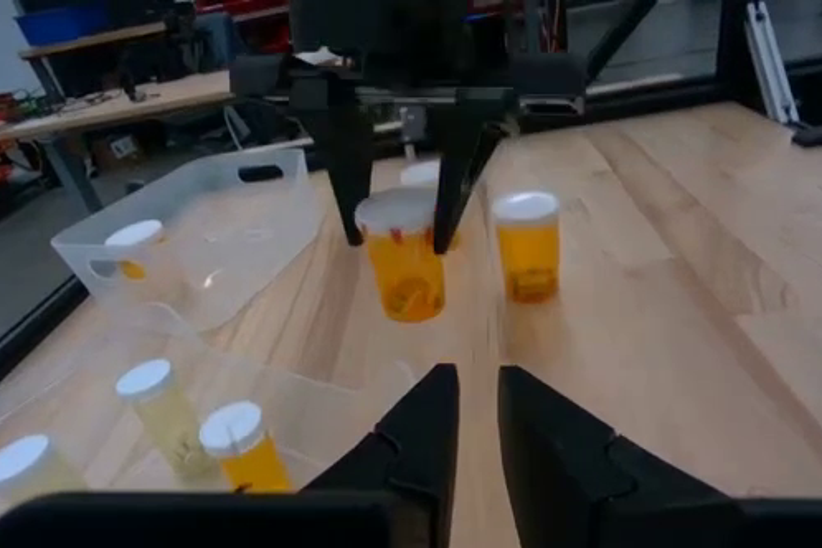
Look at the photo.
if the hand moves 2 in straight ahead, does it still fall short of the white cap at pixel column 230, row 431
Yes.
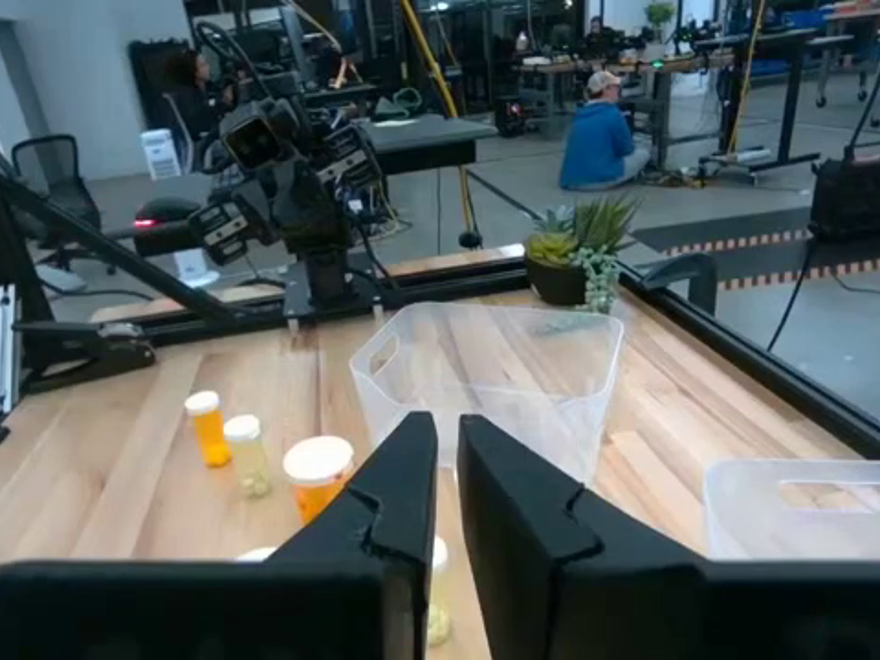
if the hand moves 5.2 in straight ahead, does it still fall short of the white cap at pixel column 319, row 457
Yes.
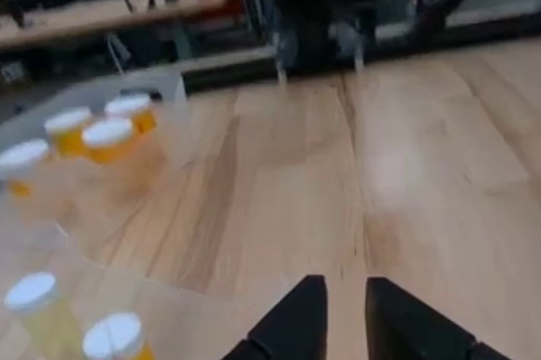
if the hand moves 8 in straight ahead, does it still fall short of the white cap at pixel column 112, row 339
No.
